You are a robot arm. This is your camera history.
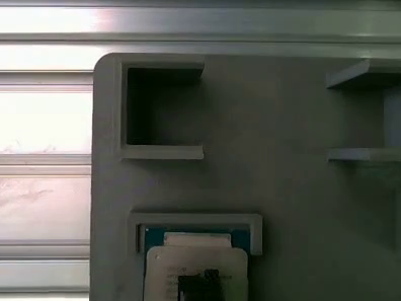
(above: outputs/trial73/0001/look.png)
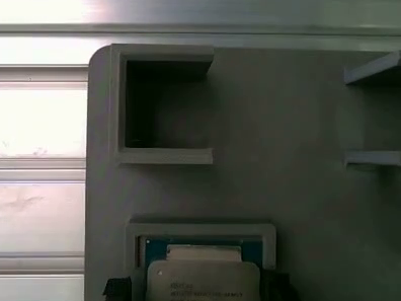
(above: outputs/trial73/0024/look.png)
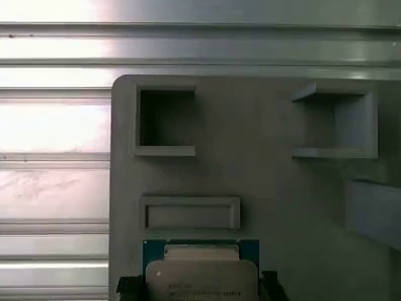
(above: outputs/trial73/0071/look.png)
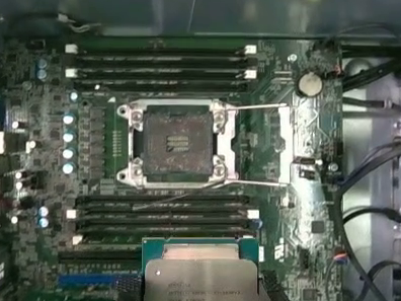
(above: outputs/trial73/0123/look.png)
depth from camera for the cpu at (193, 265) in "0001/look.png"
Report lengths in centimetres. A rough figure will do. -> 16
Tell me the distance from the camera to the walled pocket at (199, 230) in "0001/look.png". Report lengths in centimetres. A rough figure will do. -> 17
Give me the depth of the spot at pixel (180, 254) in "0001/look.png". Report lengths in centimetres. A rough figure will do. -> 16
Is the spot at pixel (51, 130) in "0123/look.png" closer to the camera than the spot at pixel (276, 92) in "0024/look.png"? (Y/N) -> N.
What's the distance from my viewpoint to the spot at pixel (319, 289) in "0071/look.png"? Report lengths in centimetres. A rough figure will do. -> 25
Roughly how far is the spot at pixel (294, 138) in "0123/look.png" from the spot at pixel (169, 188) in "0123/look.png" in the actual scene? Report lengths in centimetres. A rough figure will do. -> 12
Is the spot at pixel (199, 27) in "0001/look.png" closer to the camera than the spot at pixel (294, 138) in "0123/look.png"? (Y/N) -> Y.
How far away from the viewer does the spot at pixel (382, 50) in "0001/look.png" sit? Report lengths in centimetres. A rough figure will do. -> 20
